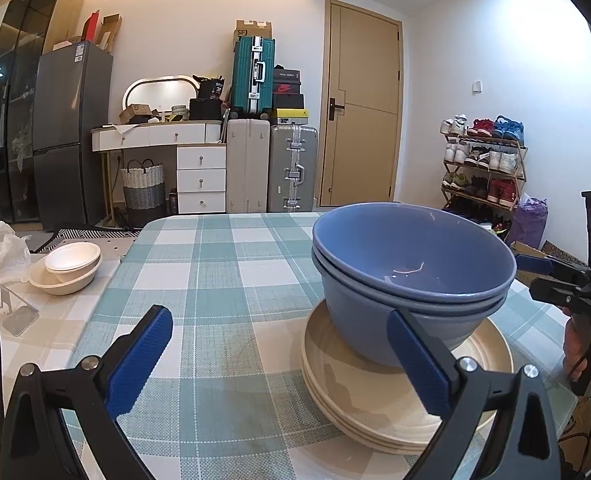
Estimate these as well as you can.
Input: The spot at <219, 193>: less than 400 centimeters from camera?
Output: yes
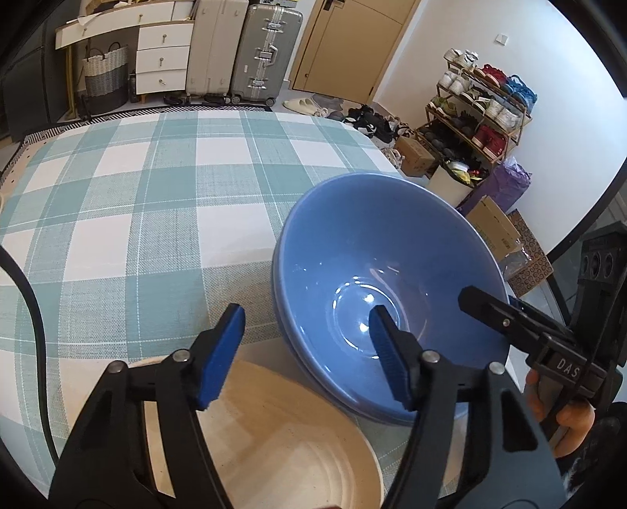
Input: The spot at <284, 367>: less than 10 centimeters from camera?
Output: no
